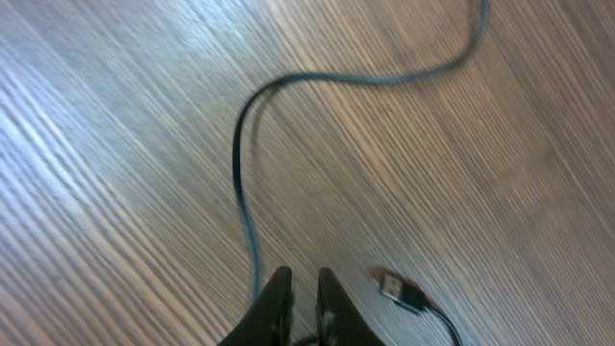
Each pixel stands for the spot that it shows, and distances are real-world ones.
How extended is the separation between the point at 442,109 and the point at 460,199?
5.6 centimetres

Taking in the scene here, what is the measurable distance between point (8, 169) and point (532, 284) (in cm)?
31.8

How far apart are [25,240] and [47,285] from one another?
0.03 metres

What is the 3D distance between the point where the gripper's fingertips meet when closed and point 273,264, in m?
0.09

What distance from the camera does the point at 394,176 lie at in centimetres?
18.3

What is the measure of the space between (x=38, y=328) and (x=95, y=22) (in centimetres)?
17.5

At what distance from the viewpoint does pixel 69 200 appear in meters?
0.17

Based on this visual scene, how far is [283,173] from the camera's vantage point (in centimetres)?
17.8

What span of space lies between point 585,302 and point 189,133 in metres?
0.28

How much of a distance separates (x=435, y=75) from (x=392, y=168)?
0.06 meters

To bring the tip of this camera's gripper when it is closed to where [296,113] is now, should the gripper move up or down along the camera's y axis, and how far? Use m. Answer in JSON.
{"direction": "up", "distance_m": 0.067}

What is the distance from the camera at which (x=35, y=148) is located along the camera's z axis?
0.17m

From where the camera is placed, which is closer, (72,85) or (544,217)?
(72,85)

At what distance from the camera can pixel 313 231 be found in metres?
0.18

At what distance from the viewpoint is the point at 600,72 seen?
18.5 cm

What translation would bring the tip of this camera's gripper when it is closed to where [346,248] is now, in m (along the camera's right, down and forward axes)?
(0.024, 0.011, 0.092)

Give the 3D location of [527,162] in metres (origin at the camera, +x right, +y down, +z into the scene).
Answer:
(0.134, -0.007, 0.189)

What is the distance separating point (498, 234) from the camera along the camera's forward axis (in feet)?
0.64

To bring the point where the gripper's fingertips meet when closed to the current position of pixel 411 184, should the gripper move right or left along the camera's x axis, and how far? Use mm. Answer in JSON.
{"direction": "right", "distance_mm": 62}

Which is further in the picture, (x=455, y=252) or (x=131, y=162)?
(x=455, y=252)

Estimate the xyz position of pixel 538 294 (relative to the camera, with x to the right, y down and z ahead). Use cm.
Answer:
(15.2, 7.9, 20.3)

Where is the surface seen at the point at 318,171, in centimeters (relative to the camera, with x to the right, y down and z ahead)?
(0.6, -0.1, 17.9)

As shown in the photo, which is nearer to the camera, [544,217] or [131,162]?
[131,162]

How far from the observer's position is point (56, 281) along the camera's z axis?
0.18 metres

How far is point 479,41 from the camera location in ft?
0.58
